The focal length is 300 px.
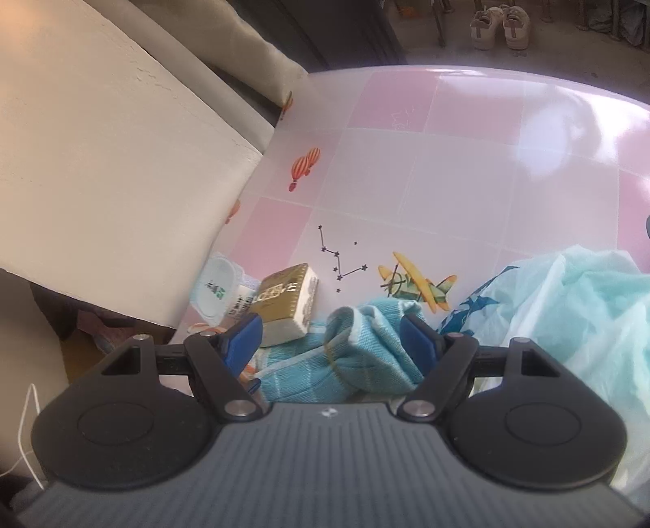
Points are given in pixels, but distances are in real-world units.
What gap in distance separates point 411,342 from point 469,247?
0.482 ft

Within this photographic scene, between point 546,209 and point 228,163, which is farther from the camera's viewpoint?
point 228,163

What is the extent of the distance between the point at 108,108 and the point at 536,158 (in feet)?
1.405

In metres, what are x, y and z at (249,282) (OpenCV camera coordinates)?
(-0.077, 0.030, 0.278)

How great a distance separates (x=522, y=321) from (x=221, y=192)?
37.7 cm

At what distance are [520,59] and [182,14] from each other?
97.1 centimetres

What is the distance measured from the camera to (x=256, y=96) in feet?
1.302

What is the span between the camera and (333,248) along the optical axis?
0.982 feet

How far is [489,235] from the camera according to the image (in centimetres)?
22.4

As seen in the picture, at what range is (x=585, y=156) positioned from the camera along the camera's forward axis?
191 millimetres

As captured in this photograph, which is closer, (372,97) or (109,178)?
(109,178)

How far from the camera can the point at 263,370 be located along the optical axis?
0.247 m

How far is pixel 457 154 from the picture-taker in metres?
0.261

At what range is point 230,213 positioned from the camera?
16.08 inches

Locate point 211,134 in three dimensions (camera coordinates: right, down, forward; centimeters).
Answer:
(-15.4, -14.9, 35.1)

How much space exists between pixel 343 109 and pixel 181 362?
35.8 centimetres

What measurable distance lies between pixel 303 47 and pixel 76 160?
1.384 feet

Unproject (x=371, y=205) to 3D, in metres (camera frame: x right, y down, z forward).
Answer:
(0.038, -0.044, 0.293)

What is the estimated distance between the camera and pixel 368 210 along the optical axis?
0.293m

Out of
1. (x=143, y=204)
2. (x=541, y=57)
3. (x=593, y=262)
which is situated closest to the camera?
(x=593, y=262)

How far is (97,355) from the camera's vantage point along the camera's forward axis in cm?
59.4

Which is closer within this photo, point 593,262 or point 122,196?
point 593,262

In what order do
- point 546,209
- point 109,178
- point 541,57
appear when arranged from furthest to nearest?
point 541,57, point 109,178, point 546,209
